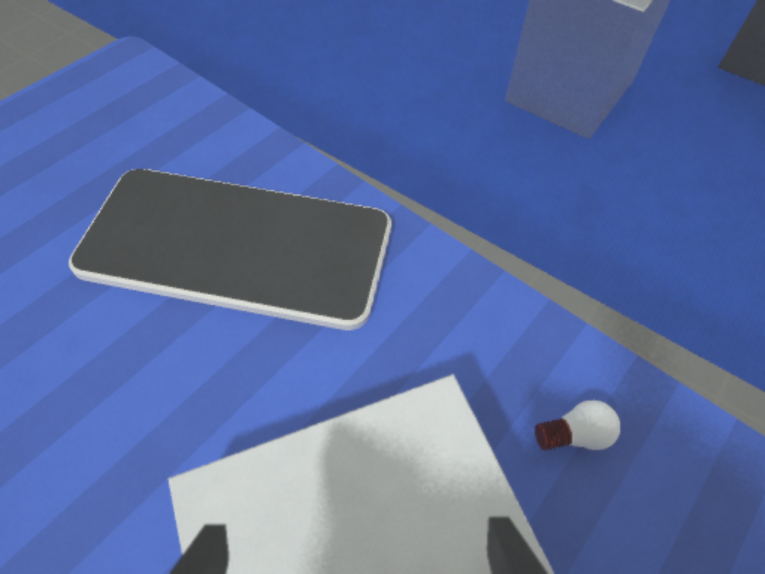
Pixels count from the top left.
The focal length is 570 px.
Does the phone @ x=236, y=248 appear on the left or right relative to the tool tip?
I'd say left.
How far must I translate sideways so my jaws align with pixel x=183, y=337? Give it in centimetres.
Estimate: 8.8 centimetres to the left.
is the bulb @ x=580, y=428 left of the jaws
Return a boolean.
false
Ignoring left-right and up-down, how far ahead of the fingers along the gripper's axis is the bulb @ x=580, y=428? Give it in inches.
3.7 inches.
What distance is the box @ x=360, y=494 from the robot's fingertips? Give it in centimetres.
That's about 6.4 centimetres.
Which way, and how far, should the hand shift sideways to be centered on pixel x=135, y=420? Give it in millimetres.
Best guess: 102 millimetres to the left.
